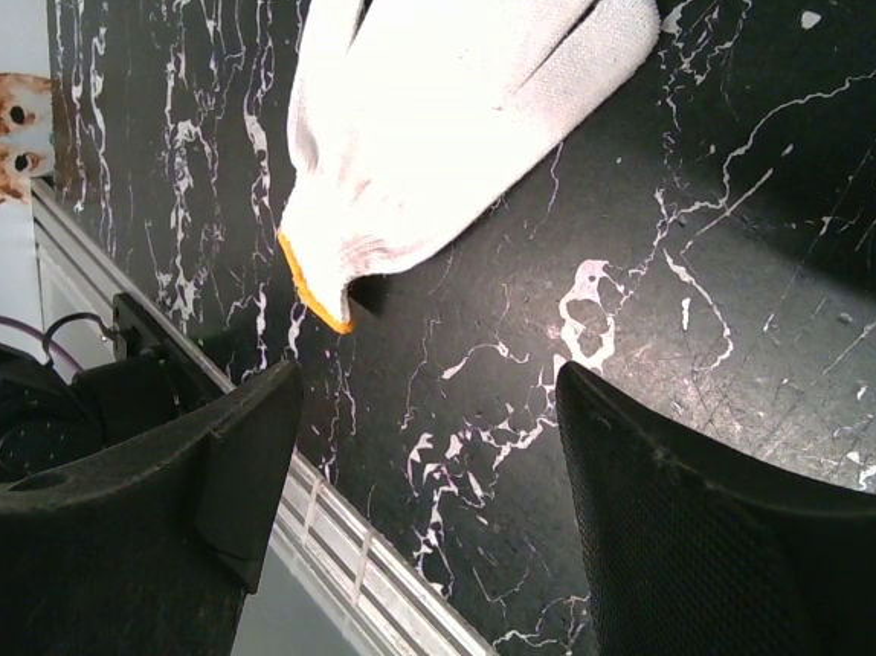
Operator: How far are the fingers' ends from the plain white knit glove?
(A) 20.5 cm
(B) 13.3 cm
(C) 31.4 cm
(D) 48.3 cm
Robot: (B) 13.3 cm
